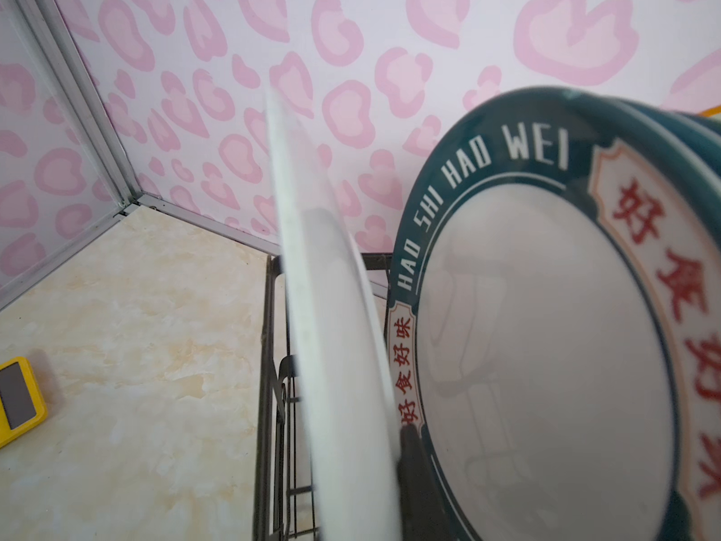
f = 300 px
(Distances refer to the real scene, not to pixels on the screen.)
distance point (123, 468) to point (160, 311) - 18.2 centimetres
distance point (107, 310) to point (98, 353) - 6.0 centimetres
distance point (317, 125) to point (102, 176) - 42.4 centimetres
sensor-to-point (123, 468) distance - 33.6 centimetres
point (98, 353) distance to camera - 40.3 centimetres
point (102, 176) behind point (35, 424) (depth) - 21.8 centimetres
